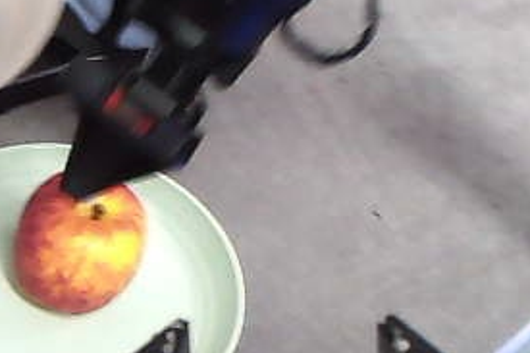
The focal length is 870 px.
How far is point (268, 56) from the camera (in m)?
0.73
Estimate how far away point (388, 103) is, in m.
0.74
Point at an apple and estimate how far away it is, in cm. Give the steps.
Position in the image: (76, 245)
Endpoints: (15, 235), (139, 257)
Apparent size = √((139 − 15)² + (257 − 235)²) = 126 px
Real size ≈ 6.7 cm
Distance = focal length × real size / apparent size = 870 × 6.7 / 126 = 46.3 cm
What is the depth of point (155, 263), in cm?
54.1
